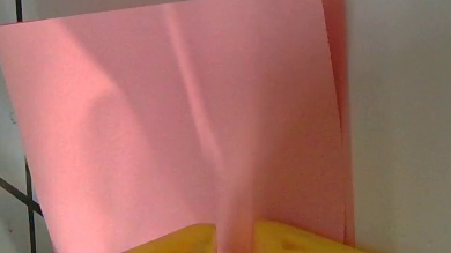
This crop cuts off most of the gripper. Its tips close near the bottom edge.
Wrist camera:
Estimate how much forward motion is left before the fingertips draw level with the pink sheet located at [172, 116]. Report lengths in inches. About 0.8 in.
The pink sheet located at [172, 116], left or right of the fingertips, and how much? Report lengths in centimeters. Left 1.4 cm.
